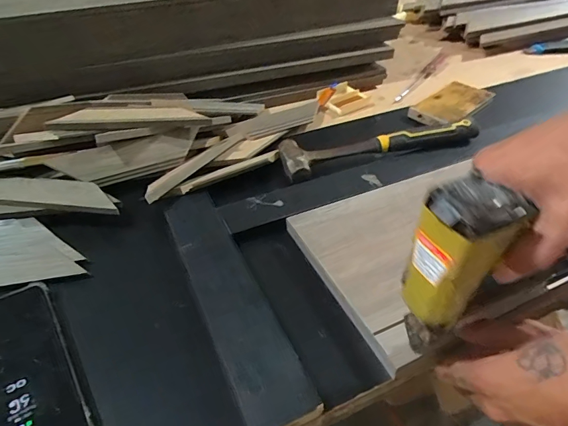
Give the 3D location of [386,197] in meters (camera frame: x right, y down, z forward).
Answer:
(0.122, -0.018, 0.476)

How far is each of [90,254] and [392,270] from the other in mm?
308

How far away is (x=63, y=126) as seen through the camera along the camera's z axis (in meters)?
0.476

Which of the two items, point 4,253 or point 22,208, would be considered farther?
point 22,208

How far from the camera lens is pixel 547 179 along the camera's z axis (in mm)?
234

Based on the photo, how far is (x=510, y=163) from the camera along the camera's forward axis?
24.5cm

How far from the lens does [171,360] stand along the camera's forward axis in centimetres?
33.9

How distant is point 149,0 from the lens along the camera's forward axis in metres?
0.534

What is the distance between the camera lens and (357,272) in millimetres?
389

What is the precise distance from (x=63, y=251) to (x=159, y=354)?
0.156 m

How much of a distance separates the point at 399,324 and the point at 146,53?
489 mm

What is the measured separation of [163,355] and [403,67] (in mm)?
700

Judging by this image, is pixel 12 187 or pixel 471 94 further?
pixel 471 94

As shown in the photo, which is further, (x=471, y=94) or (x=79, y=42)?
(x=471, y=94)

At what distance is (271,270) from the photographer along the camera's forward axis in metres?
0.408

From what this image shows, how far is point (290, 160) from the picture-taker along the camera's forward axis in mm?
511

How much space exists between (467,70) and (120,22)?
2.107ft

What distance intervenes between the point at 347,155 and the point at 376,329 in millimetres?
265

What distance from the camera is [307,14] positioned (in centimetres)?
65.2

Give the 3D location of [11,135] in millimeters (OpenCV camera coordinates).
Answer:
(-330, -94, 487)

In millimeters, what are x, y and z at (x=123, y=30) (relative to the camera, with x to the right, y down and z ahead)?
(-214, -244, 537)

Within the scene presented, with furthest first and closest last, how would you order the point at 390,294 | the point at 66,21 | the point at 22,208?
the point at 66,21 → the point at 22,208 → the point at 390,294

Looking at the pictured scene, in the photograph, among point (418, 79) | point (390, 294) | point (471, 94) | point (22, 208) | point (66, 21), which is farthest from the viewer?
point (418, 79)
